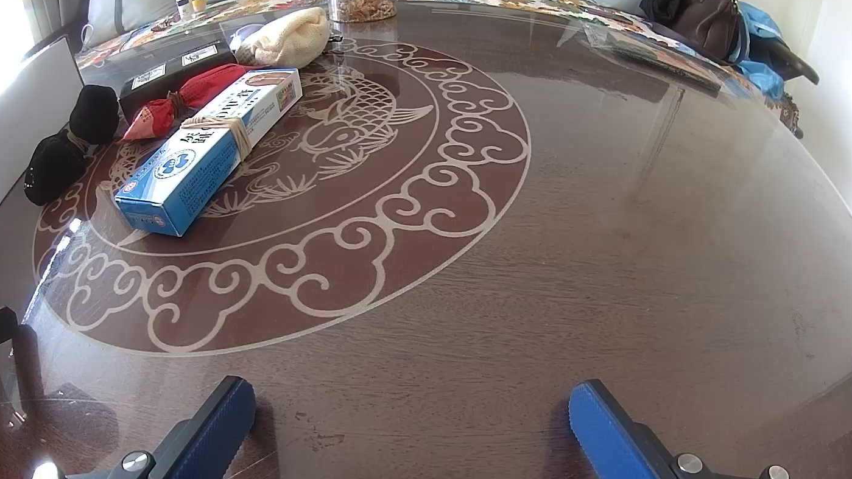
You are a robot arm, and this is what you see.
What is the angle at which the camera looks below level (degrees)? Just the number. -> 48
